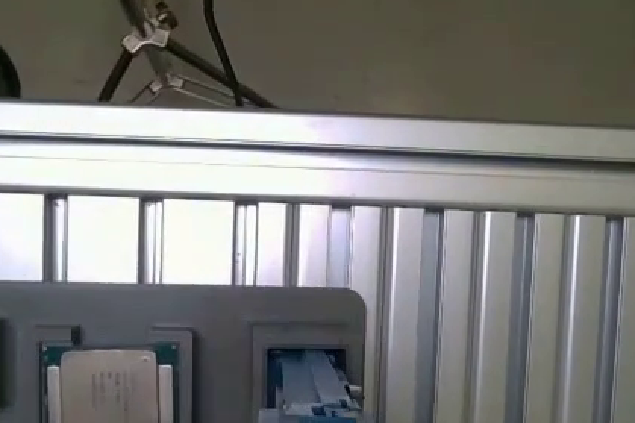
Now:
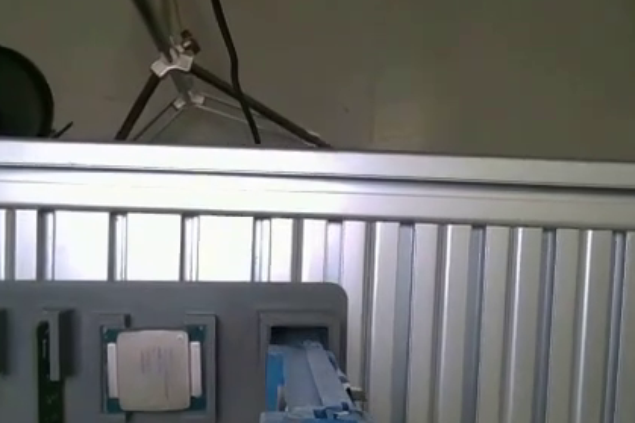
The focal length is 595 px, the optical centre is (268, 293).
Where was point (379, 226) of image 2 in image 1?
[395, 213]
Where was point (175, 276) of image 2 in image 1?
[132, 278]
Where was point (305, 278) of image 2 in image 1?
[303, 282]
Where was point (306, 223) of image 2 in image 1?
[304, 210]
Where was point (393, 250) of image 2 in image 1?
[416, 245]
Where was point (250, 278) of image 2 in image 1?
[232, 281]
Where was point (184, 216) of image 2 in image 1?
[144, 199]
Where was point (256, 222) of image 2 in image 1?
[239, 208]
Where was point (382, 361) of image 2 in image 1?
[402, 388]
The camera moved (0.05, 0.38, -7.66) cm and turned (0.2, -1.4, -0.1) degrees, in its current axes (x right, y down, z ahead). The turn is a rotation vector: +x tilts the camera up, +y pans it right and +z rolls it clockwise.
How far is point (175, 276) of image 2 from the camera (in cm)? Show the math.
Match in image 1: (132, 278)
Lens distortion: small
Without the rotation = (132, 278) rotated by (-0.2, 1.4, 0.1) degrees = (147, 280)
Parallax in x = 147 − 175 = -28 px
Pixels from centre = 147 − 268 = -121 px
Depth = (focal length × move right − pixels from centre × move ahead) ÷ parallax = (595 × 0.05 − (-121) × (-7.66)) ÷ (-28) = (29.75 − 926.86) ÷ (-28) = -897.11 ÷ (-28) = 32.0 cm
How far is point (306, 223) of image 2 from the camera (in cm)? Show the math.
Match in image 1: (304, 210)
Lens distortion: small
Without the rotation = (304, 210) rotated by (-0.2, 1.4, 0.1) degrees = (319, 212)
Parallax in x = 319 − 306 = 13 px
Pixels from centre = 319 − 268 = 51 px
Depth = (focal length × move right − pixels from centre × move ahead) ÷ parallax = (595 × 0.05 − 51 × (-7.66)) ÷ 13 = (29.75 − (-390.66)) ÷ 13 = 420.41 ÷ 13 = 32.3 cm
